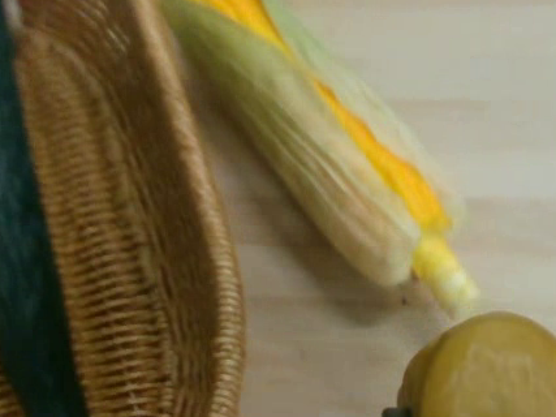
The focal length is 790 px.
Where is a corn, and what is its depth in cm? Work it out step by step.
Pixel: (358, 172)
Endpoints: (281, 179), (382, 100)
Size in the image = √((382 - 281)² + (179 - 100)²) = 128 px
True size ≈ 5.3 cm
Depth = focal length × true size / size in the image = 790 × 5.3 / 128 = 32.7 cm
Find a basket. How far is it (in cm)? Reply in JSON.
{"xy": [133, 207], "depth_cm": 35.4}
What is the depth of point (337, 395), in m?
0.332
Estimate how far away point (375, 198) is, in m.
0.305
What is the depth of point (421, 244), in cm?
30.9
